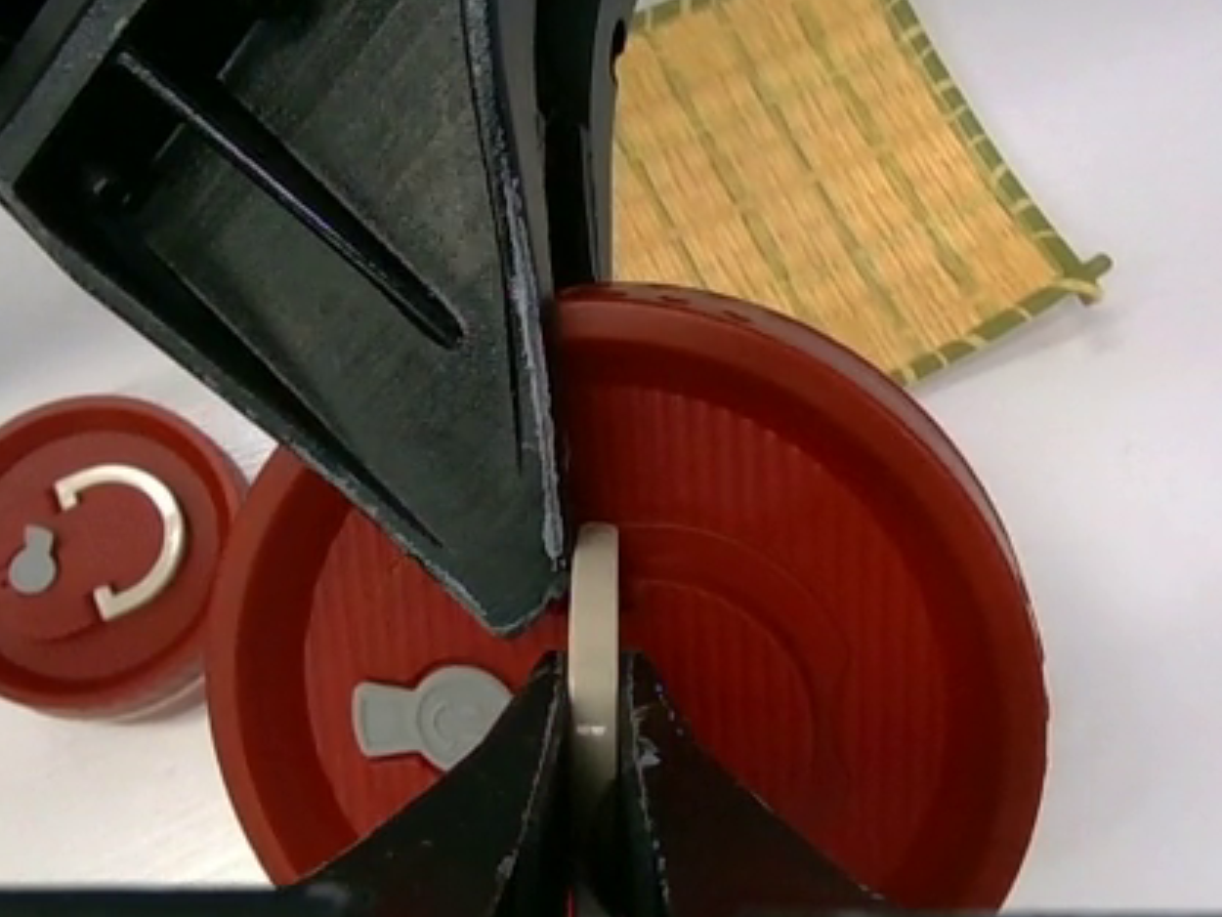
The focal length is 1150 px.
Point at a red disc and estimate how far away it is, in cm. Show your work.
Position in the image: (77, 531)
Endpoints: (36, 708), (110, 400)
Apparent size = √((110 − 36)² + (708 − 400)²) = 317 px
True size ≈ 11.2 cm
Distance = focal length × true size ÷ apparent size = 1150 × 11.2 ÷ 317 = 40.6 cm
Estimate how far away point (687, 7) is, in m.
0.525
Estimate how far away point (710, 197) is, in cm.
50.6
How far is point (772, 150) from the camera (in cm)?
51.3
